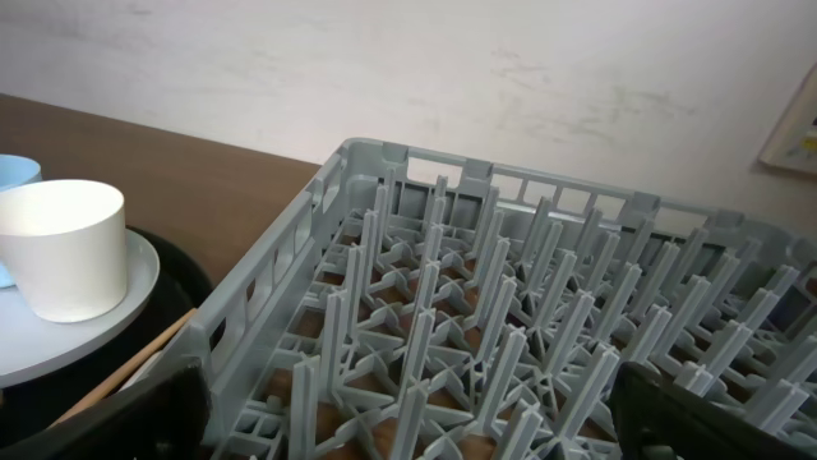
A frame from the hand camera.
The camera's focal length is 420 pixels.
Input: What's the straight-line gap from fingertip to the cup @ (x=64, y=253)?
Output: roughly 265 millimeters
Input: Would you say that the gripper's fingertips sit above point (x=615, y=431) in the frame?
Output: yes
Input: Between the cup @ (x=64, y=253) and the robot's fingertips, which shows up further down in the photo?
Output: the robot's fingertips
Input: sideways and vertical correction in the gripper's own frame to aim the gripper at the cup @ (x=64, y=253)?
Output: left: 212 millimeters, down: 48 millimeters
